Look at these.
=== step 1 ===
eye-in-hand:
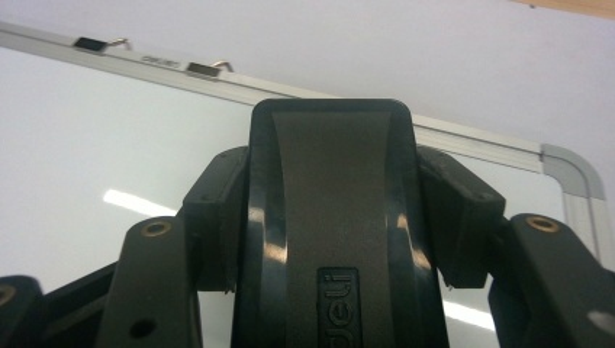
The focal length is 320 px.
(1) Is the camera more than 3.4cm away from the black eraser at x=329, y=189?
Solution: yes
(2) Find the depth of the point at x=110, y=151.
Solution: 15.4cm
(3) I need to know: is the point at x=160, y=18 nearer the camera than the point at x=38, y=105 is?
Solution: no
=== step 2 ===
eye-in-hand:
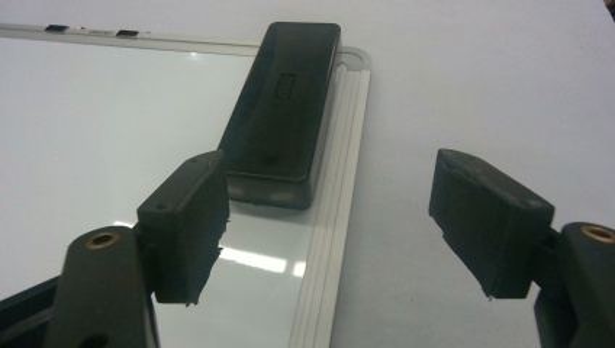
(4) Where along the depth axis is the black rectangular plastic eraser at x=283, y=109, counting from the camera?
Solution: 17.3cm
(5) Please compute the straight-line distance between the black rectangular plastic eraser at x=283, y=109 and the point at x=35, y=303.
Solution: 13.4cm
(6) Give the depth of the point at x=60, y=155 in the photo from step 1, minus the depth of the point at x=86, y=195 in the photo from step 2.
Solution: -3.6cm
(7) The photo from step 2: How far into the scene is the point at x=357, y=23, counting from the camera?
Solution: 27.6cm
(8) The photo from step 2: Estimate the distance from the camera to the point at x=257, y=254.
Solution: 16.2cm
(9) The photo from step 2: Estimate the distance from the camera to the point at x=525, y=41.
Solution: 25.1cm
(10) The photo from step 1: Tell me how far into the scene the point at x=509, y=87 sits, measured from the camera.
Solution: 19.2cm
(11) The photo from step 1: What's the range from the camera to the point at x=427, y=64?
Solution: 19.9cm
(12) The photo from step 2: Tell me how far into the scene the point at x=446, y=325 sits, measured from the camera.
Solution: 14.2cm
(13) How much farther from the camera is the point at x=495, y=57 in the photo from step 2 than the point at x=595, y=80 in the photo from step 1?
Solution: 4.6cm
